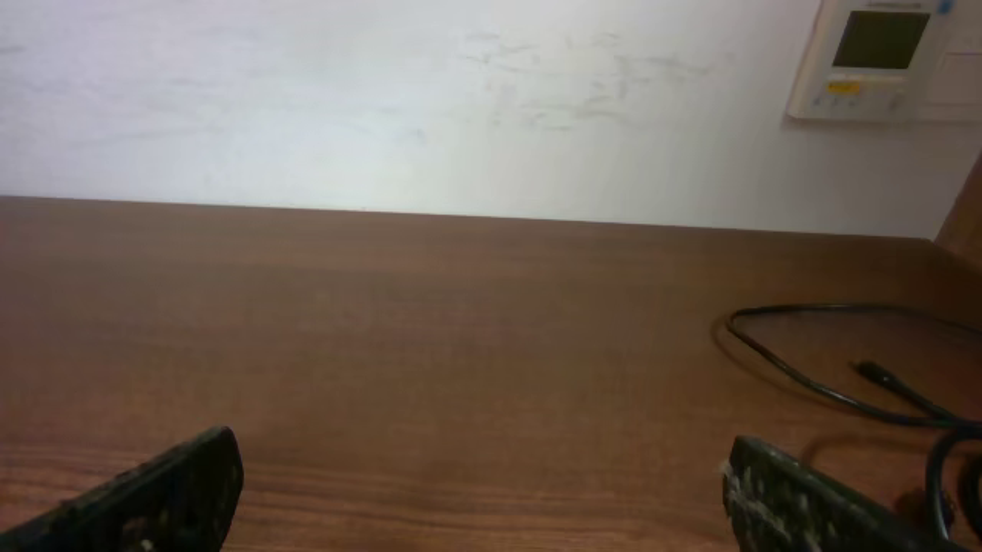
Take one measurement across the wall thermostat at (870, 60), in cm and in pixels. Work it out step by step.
True span ≈ 14.3 cm
Edges: (803, 60), (936, 60)
Apparent span = 936 - 803 = 133 px
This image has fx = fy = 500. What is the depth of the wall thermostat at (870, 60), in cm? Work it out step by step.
Distance from the camera = focal length · true span / apparent span = 500 · 14.3 / 133 = 53.8 cm
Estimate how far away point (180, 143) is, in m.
0.592
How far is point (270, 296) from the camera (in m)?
0.451
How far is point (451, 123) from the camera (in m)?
0.576
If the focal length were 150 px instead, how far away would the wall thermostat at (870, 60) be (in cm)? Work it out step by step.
Distance from the camera = focal length · true span / apparent span = 150 · 14.3 / 133 = 16.1 cm
